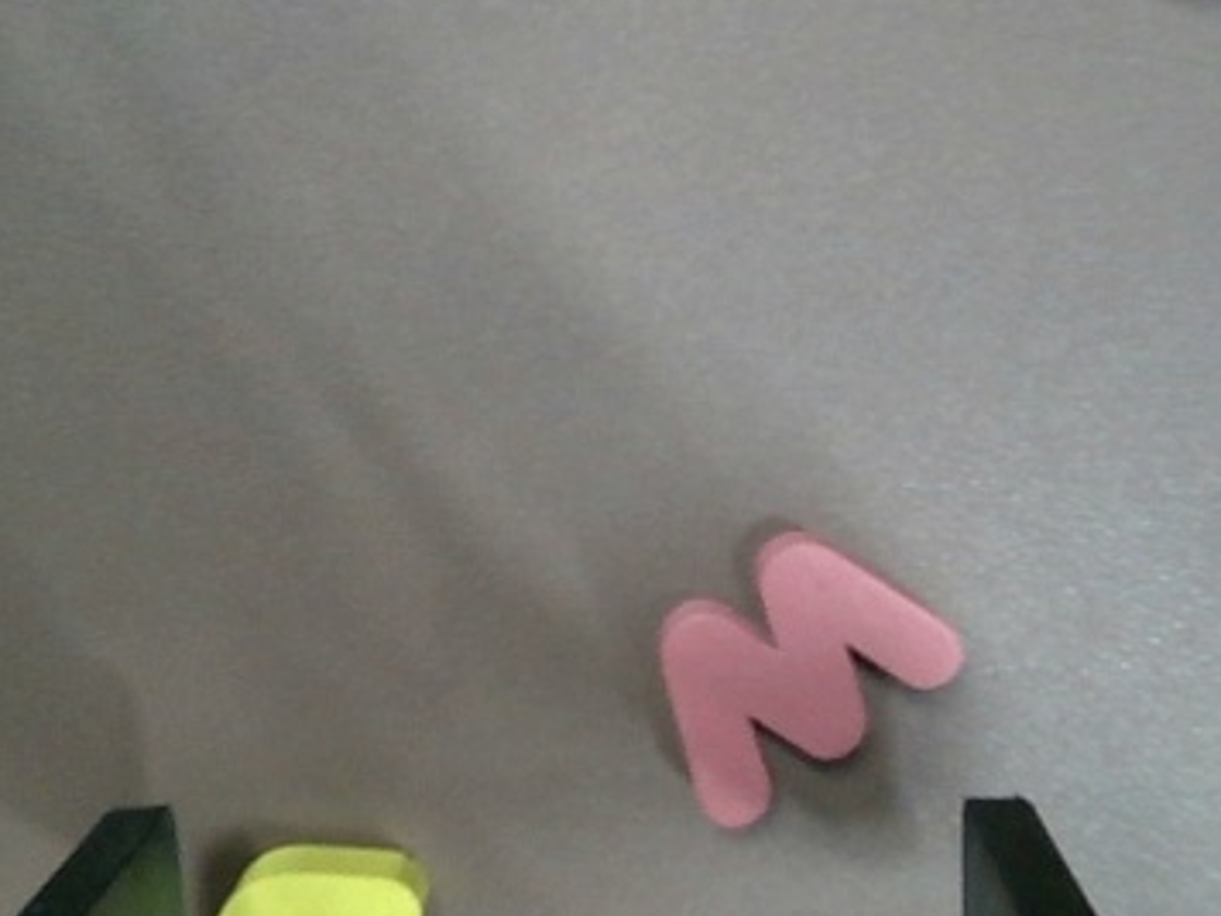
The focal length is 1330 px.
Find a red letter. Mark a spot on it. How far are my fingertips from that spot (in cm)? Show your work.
Where the fingertips would meet: at (575, 821), depth ≈ 16.4 cm
Red letter: at (807, 670), depth ≈ 15.5 cm
Ahead = object depth − fingertip depth = 15.5 − 16.4 = -0.9 cm
Right of the fingertips ≈ 2.8 cm
Down from the fingertips ≈ -2.1 cm
Total distance = √(ahead² + right² + down²) = √((-0.9)² + 2.8² + (-2.1)²) = 3.6 cm
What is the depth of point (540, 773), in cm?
16.2
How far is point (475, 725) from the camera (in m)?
0.161
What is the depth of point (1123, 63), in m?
0.159
